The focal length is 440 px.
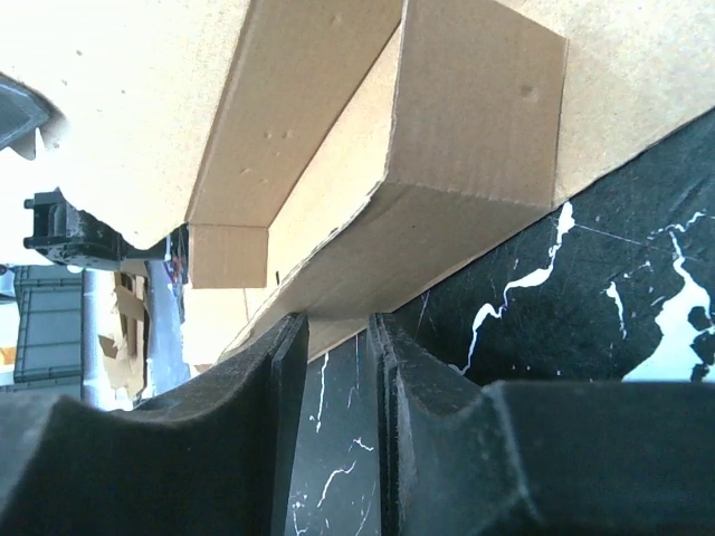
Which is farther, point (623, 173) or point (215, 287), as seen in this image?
point (215, 287)

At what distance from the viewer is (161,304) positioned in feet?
2.405

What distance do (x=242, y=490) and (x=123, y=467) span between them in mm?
33

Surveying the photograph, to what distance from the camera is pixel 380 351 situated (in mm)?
106

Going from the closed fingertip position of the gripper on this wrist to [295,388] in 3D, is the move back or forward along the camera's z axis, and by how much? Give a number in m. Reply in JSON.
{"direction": "back", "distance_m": 0.025}

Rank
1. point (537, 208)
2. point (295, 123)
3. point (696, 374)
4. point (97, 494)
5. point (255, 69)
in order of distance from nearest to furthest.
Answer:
point (97, 494) < point (696, 374) < point (537, 208) < point (255, 69) < point (295, 123)

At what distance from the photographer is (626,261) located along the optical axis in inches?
3.59

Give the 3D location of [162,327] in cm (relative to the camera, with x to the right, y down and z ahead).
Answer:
(-33.1, 9.4, 74.0)

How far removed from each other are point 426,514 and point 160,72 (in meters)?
0.185

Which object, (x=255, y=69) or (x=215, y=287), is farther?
(x=215, y=287)

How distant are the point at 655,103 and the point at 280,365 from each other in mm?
94

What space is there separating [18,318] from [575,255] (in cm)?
297.9

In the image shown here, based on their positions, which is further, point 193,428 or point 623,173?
point 623,173

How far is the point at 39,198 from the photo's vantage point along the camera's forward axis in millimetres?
460

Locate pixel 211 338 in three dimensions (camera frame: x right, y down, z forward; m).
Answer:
(-0.093, 0.042, 0.279)

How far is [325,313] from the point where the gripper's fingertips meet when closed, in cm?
0.6

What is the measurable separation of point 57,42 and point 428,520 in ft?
0.719

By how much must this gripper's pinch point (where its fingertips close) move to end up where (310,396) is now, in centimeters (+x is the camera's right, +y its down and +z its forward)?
(-1.7, 4.8, 7.8)

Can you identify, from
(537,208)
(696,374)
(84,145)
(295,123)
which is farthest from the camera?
(84,145)

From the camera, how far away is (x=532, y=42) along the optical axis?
0.098 m

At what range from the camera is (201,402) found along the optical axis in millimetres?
72

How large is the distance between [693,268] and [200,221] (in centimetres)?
23.0

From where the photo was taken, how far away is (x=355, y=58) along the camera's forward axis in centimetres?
16.4

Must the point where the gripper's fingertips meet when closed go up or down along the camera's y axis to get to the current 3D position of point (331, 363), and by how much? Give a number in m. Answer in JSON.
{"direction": "down", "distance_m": 0.026}

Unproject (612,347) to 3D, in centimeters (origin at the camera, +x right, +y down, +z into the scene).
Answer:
(5.5, 1.6, 9.4)

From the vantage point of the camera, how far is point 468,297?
5.11 inches

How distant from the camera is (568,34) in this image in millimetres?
101
